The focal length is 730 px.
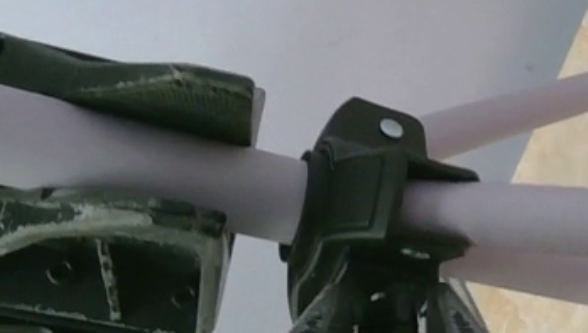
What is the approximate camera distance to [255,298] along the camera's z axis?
750 millimetres

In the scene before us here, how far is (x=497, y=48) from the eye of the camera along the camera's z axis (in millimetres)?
661

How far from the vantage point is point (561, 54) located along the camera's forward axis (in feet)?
2.187

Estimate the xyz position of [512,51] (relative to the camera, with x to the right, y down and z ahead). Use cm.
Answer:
(20.4, -10.7, 66.3)

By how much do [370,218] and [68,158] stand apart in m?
0.060

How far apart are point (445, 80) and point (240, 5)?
195 millimetres

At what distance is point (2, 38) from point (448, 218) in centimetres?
11.1

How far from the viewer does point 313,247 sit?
0.146m

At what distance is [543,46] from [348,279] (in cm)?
58.2

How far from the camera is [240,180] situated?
5.95 inches

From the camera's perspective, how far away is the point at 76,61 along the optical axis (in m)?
0.158

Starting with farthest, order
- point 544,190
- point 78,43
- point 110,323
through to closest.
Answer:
point 78,43, point 110,323, point 544,190

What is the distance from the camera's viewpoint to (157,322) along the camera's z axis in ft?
0.618

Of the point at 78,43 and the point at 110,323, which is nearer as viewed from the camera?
the point at 110,323

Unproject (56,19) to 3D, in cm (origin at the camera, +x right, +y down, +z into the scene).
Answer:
(-18.6, -11.7, 62.4)

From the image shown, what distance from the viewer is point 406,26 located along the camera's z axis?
64.8cm

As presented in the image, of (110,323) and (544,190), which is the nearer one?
(544,190)

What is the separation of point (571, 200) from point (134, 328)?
4.72 inches

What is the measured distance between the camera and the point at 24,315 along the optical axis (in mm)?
197

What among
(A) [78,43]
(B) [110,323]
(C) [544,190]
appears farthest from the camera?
(A) [78,43]

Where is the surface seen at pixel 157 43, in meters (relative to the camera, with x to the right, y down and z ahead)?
(-0.110, -0.102, 0.638)

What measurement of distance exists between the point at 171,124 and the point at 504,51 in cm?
56.6
